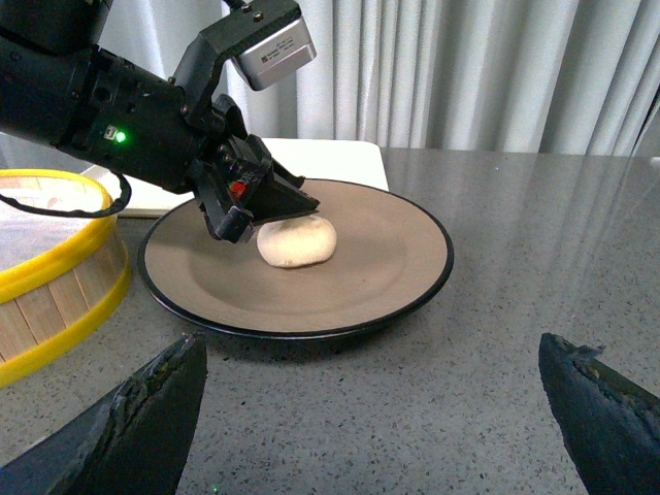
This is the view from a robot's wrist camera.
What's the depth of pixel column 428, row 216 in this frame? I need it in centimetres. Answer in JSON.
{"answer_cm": 33.2}
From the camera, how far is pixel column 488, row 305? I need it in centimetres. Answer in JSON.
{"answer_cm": 31.5}
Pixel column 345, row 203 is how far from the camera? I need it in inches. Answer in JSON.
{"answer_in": 14.8}
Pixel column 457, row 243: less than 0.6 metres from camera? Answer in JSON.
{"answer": true}
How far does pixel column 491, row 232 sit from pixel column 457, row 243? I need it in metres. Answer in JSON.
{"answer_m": 0.049}
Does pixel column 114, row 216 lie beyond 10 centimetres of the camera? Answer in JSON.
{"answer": true}
